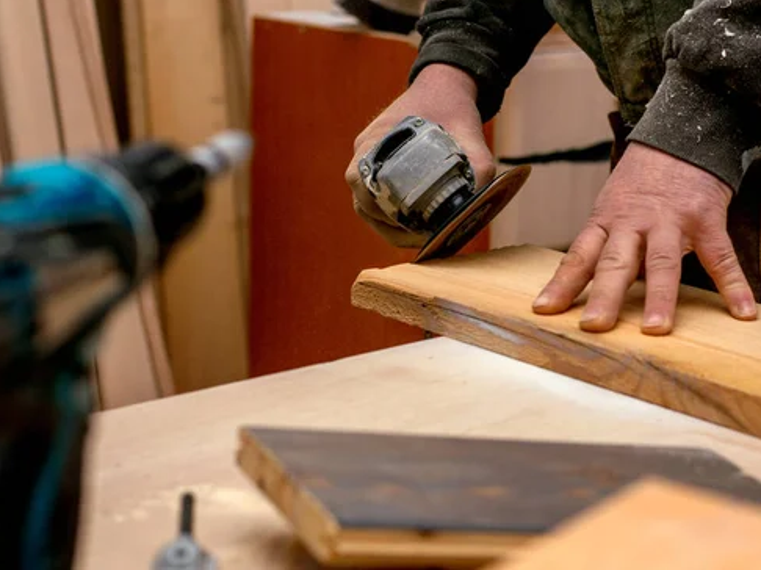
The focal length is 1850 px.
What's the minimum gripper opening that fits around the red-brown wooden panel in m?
0.3 meters

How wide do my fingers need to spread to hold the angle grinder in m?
0.1 meters

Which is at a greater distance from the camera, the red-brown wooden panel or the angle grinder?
The red-brown wooden panel

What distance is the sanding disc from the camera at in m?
1.5 meters

